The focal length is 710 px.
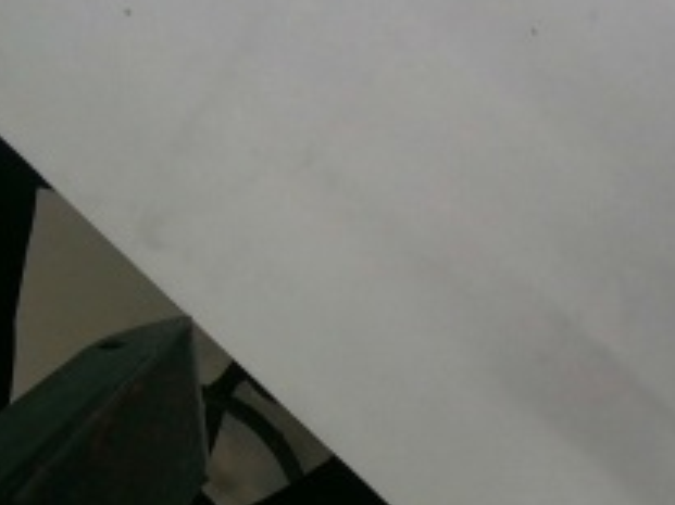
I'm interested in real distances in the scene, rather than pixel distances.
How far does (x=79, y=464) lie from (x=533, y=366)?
5.53 inches

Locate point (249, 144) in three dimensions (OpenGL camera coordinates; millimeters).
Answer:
(-24, 30, -213)

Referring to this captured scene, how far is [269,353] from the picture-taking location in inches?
8.22

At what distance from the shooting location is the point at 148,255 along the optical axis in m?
0.221

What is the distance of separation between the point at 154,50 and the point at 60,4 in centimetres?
3.3

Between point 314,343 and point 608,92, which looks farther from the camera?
point 314,343

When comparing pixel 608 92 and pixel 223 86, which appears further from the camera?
pixel 223 86

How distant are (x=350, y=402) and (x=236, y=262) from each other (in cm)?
5.2

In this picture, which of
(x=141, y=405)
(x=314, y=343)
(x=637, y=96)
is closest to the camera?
(x=141, y=405)

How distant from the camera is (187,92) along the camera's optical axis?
0.219 metres

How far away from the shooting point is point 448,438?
0.633ft

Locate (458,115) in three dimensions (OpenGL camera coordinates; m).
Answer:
(0.034, 0.038, -0.196)

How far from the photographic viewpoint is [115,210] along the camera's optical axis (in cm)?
22.4

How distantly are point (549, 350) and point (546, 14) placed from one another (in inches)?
3.59

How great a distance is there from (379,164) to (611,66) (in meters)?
0.068

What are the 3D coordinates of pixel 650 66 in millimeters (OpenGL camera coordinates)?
(83, 50, -181)

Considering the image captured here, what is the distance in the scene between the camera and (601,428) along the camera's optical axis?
0.181 metres

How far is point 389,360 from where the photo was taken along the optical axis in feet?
0.651

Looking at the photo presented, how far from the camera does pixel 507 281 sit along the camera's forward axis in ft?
0.623

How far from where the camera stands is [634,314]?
18.0 cm

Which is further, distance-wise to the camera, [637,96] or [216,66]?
[216,66]

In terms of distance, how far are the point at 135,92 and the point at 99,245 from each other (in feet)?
0.192

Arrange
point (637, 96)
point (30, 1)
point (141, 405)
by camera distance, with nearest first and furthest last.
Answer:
point (141, 405)
point (637, 96)
point (30, 1)
